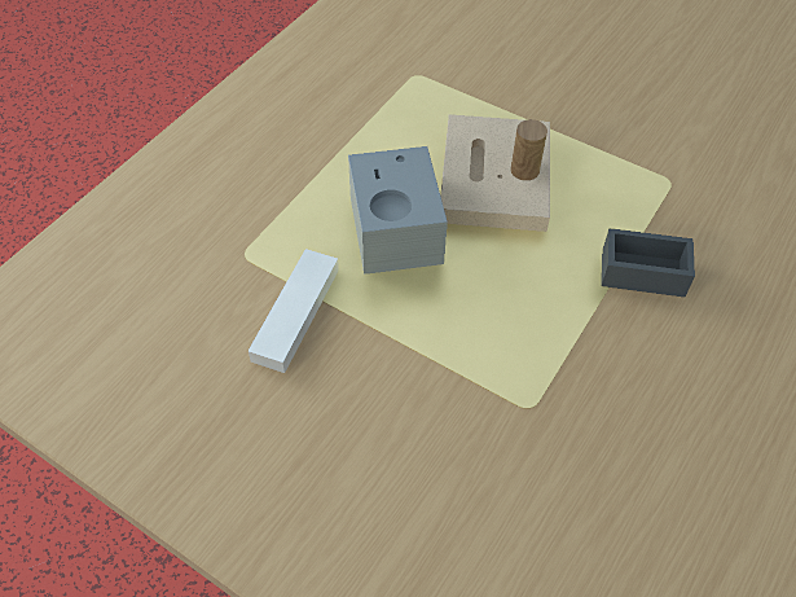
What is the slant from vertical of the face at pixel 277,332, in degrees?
90
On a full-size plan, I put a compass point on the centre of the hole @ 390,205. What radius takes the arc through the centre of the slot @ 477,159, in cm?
13
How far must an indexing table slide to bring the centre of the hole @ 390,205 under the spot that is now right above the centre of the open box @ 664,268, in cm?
24
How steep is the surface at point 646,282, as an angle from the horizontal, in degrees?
90
